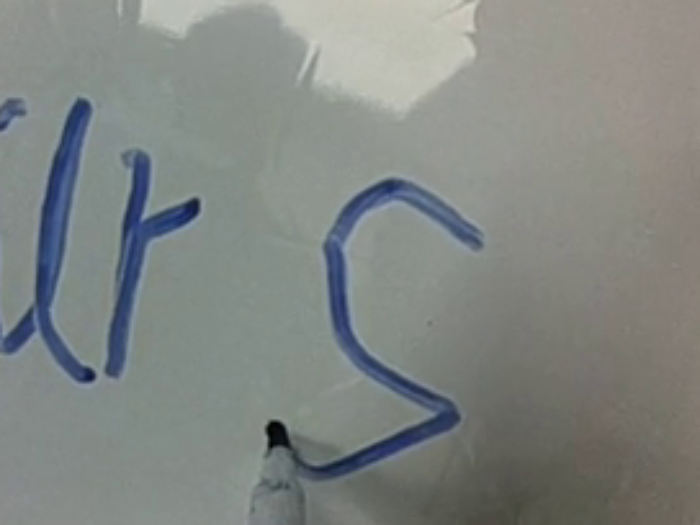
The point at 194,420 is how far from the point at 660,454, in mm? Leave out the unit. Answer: 74
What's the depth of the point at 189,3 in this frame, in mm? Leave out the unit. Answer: 122
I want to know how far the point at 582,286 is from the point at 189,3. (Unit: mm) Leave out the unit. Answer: 69
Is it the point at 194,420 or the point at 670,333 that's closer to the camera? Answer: point at 670,333
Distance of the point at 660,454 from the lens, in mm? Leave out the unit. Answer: 127
